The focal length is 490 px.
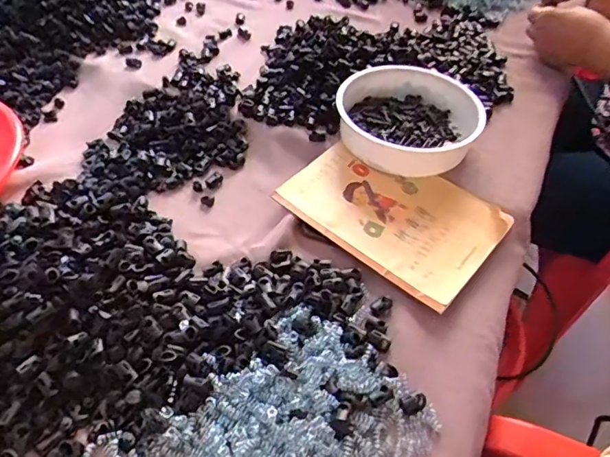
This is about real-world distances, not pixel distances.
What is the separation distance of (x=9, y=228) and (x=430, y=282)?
38.9 cm

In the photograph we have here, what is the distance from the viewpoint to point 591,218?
0.811 m

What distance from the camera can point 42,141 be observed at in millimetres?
592

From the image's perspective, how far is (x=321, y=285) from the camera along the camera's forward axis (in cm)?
45.7

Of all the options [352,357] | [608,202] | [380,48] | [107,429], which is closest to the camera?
[107,429]

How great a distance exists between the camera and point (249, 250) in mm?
494

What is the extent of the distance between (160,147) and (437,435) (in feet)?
1.366

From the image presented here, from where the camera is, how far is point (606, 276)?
0.765 meters

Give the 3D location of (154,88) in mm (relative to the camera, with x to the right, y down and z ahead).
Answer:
(-193, -180, 632)

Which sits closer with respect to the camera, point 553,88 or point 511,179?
point 511,179

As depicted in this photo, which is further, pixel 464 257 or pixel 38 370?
pixel 464 257

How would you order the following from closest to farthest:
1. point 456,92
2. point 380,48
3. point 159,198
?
1. point 159,198
2. point 456,92
3. point 380,48

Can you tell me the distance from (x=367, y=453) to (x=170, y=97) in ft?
1.527

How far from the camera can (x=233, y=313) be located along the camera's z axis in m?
0.419

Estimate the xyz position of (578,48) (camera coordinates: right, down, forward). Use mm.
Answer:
(382, -252, 688)

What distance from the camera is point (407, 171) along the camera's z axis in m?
0.536

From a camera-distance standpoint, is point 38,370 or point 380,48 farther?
point 380,48

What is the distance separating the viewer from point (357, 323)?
436 millimetres

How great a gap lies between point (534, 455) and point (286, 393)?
0.205 metres

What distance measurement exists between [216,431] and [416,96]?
473 millimetres

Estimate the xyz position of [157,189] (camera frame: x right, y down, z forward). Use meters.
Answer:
(-0.161, -0.042, 0.536)

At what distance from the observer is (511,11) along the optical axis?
915mm

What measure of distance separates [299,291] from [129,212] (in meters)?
0.190
